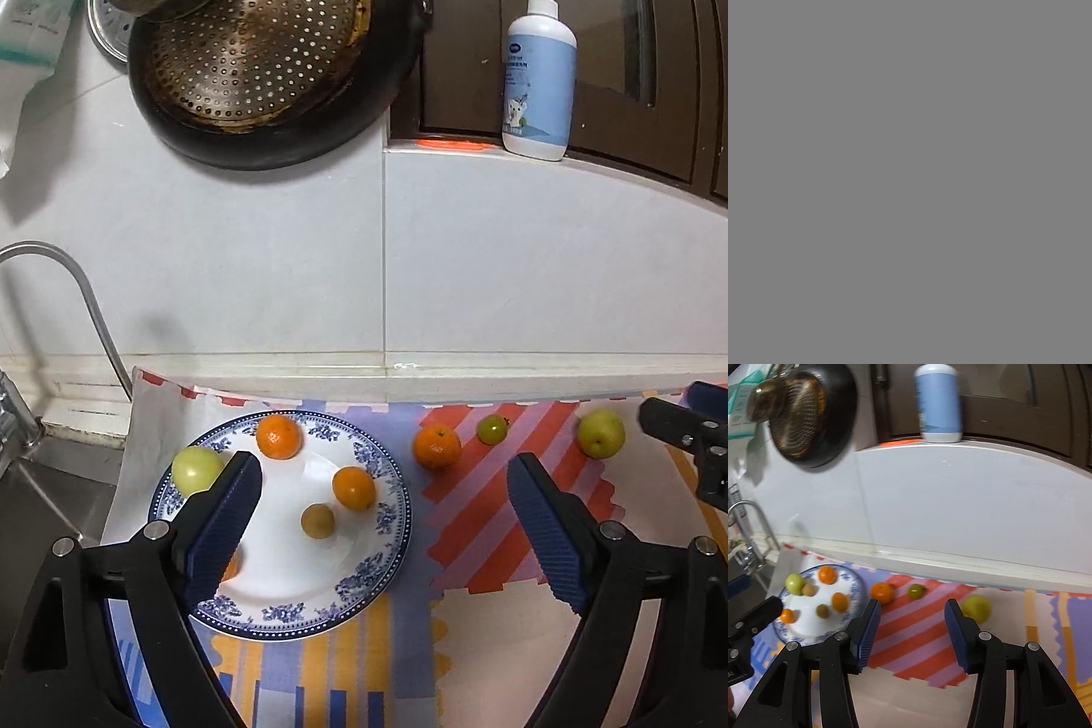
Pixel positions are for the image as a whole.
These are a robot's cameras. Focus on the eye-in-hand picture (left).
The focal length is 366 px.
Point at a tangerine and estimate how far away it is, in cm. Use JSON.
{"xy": [436, 445], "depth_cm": 29.8}
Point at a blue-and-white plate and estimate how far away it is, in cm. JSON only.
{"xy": [388, 525], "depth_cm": 25.7}
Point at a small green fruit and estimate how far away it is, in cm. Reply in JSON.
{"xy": [491, 429], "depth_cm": 32.4}
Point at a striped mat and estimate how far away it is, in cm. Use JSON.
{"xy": [484, 508], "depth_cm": 27.8}
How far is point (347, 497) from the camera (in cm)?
26.4
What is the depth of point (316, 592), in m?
0.213
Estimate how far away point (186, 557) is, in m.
0.064
